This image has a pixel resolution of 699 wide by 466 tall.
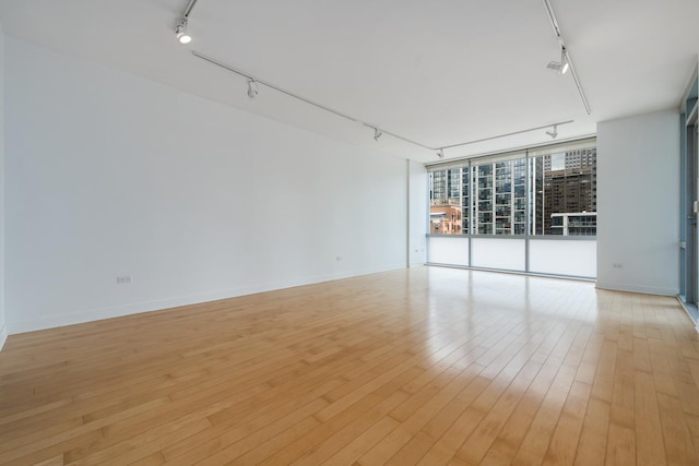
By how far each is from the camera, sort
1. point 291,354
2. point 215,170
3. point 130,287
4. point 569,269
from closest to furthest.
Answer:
point 291,354, point 130,287, point 215,170, point 569,269

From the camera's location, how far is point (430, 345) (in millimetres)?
2955

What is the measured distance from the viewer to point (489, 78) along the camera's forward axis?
3.86 metres

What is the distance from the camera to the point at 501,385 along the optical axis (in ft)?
7.27

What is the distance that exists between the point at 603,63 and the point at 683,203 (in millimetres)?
3040

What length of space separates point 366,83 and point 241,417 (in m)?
3.92

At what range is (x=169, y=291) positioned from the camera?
14.1ft

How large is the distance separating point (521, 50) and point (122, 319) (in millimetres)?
5596

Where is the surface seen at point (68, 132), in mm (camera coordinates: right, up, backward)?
(-3281, 1172, -3537)

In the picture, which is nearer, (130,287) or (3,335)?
(3,335)

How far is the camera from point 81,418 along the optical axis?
6.08ft

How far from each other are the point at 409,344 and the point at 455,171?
22.6 ft

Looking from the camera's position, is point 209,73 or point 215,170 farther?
point 215,170

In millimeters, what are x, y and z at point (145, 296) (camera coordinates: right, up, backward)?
(-2740, -852, -4078)

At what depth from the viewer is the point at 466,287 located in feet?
19.0

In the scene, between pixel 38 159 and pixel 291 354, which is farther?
pixel 38 159

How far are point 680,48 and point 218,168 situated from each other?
5.92 m

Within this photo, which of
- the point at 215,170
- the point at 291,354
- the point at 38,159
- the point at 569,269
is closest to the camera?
the point at 291,354

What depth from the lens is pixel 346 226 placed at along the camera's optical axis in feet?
22.8

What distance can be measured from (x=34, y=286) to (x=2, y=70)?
2.28m

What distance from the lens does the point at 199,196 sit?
460 centimetres

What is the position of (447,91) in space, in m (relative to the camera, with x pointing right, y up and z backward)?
(1.36, 1.98, -4.22)

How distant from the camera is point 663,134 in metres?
5.02
